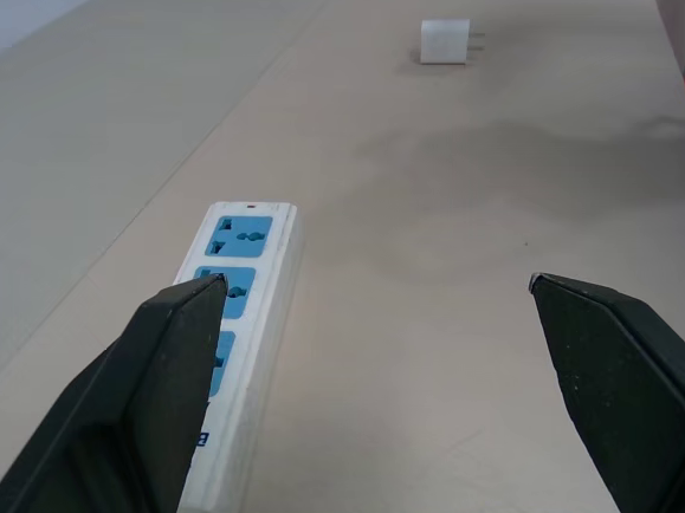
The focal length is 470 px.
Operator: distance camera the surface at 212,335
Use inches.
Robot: 3.7
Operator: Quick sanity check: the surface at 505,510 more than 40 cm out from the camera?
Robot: no
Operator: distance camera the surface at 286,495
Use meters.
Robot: 0.194
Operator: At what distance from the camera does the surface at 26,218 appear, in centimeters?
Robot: 33.3
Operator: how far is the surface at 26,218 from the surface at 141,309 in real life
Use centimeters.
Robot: 32.6
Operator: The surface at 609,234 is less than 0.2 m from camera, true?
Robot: no
